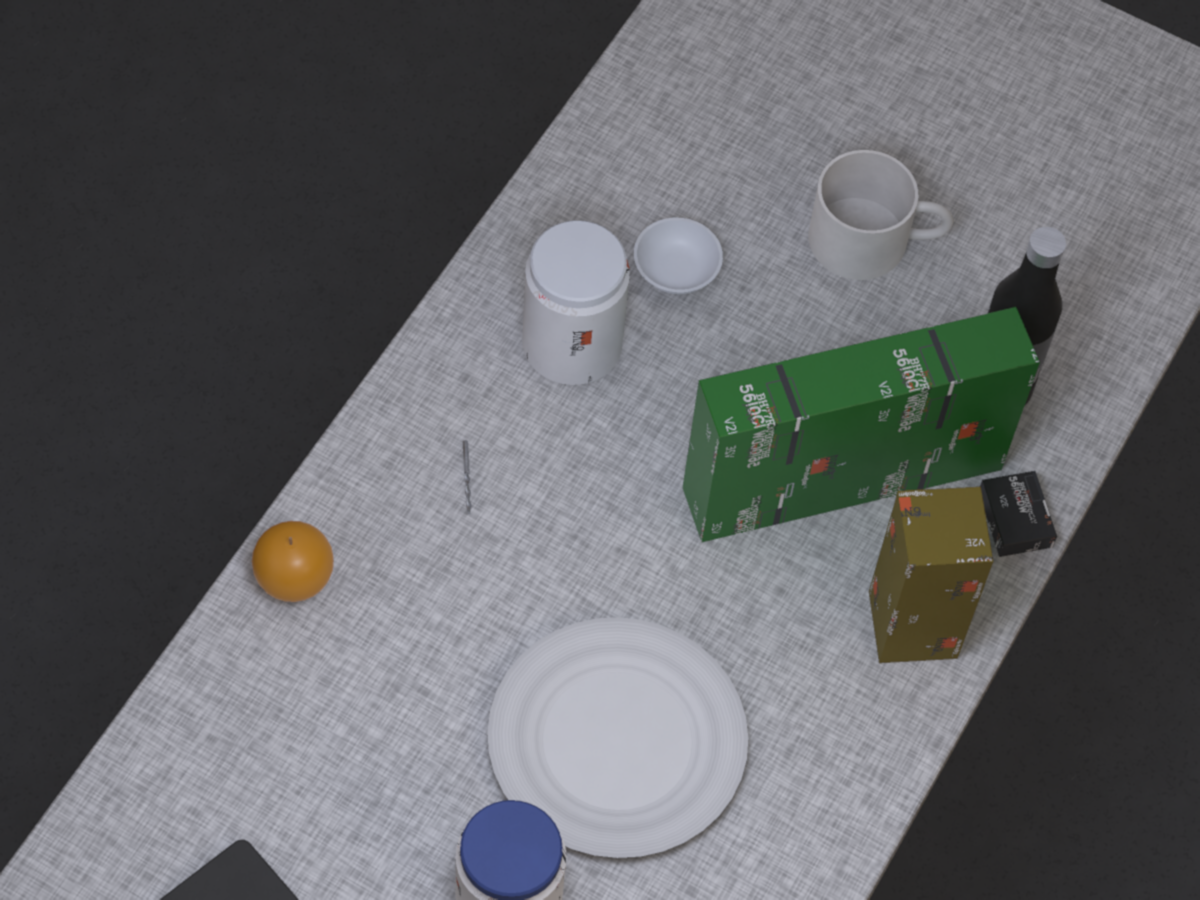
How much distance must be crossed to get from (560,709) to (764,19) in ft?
2.489

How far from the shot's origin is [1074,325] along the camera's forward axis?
8.471 feet

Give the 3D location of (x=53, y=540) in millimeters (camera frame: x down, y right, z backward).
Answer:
(102, -616, -3191)

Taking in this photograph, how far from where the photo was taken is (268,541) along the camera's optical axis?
2.369 m

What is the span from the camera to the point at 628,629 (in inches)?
94.23

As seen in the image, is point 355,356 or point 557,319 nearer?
point 557,319

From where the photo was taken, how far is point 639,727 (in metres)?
2.361

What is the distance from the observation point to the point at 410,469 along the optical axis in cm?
247.6

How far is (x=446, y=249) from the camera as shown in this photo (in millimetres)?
3409

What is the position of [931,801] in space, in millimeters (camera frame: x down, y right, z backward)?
(383, 361, -3086)

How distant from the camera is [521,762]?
2333 mm

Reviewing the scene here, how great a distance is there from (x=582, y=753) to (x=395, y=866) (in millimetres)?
182

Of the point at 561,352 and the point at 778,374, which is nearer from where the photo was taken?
the point at 778,374

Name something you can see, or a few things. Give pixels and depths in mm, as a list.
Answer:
- jar (510, 855): 2193 mm

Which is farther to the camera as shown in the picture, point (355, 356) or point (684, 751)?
point (355, 356)

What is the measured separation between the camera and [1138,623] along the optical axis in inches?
126.19

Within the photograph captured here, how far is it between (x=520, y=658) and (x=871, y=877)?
0.342m

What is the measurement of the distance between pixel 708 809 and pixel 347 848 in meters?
0.296
